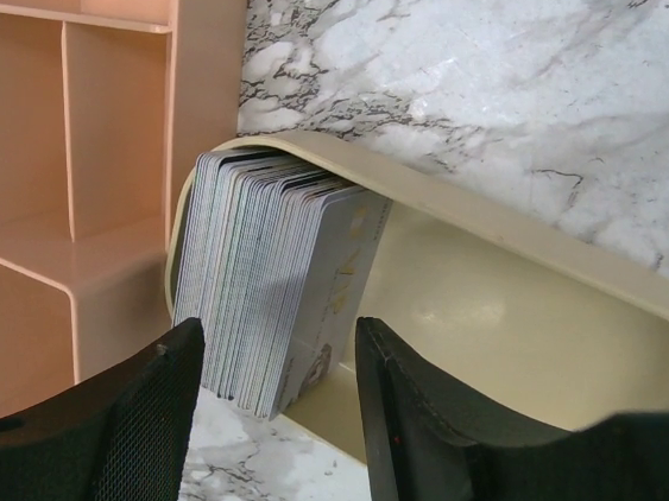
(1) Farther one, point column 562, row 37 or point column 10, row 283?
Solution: point column 10, row 283
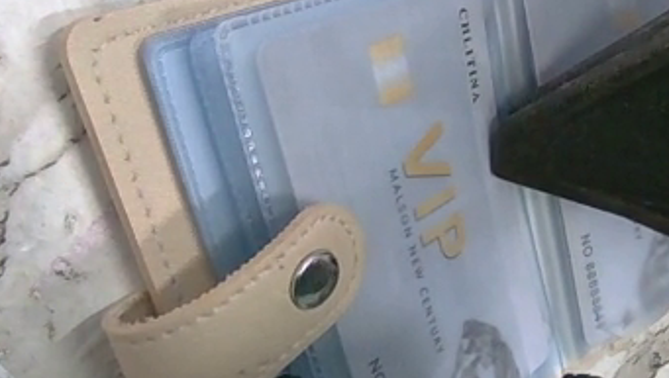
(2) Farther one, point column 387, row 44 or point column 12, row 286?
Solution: point column 387, row 44
